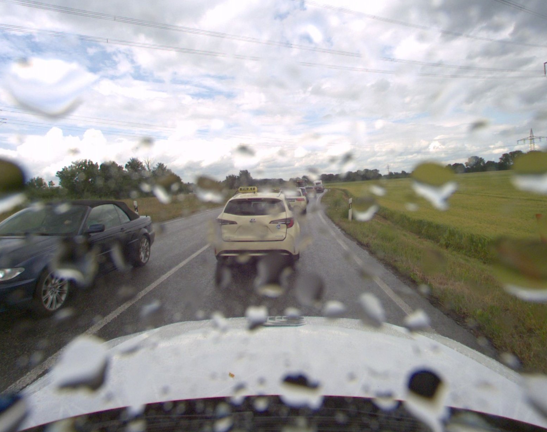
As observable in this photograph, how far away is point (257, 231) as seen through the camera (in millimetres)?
6435

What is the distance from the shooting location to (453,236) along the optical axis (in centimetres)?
1273

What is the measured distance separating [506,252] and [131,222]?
9828 millimetres

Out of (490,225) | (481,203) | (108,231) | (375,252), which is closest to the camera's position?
(108,231)

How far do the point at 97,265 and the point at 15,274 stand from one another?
41.0 inches

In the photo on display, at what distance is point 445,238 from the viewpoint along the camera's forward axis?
1261cm

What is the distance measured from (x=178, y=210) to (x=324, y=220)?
13145 mm

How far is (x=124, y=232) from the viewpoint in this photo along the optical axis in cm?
616

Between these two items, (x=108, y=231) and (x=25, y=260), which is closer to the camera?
(x=25, y=260)

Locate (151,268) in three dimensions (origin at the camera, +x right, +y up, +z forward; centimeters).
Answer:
(-241, -99, 685)

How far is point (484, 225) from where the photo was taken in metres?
14.6

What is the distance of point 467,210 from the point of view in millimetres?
21486

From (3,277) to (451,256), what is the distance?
8.45 m

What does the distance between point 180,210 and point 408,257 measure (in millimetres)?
20392

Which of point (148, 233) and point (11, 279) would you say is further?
point (148, 233)

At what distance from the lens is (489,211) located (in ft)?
65.0

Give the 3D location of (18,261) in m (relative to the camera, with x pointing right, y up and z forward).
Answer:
(-3.37, -0.58, 4.57)

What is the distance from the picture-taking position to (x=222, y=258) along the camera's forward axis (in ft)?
22.2

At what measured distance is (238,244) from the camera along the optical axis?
6337mm

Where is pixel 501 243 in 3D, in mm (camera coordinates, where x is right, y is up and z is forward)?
(6533, -736, 9960)

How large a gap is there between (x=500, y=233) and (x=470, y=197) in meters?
24.4

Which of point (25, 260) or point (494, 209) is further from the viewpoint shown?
point (494, 209)

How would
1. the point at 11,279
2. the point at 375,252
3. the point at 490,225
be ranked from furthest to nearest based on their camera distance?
the point at 490,225 > the point at 375,252 > the point at 11,279
